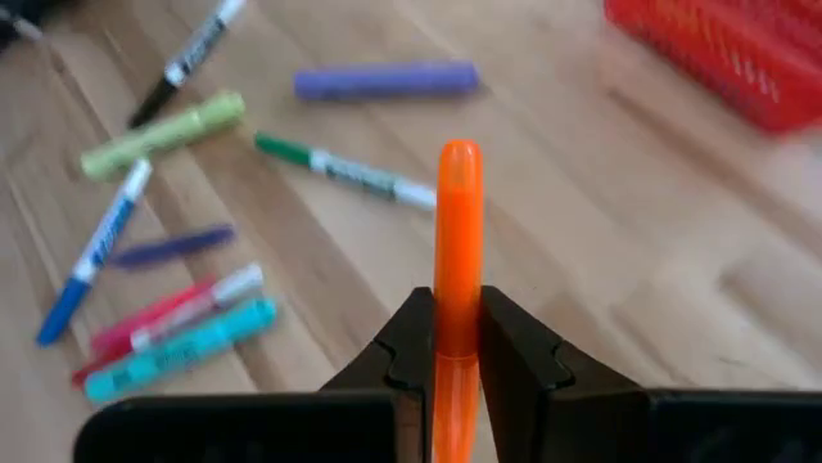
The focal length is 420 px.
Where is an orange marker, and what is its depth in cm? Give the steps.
Position in the image: (457, 245)
Endpoints: (434, 300), (479, 301)
Apparent size = sqrt((479 - 434)^2 + (301 - 300)^2) = 45 px
Physical size ≈ 1.0 cm
Depth = focal length * physical size / apparent size = 420 * 1.0 / 45 = 9.3 cm
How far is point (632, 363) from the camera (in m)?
0.209
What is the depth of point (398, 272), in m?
0.244
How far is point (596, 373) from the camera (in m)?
0.063
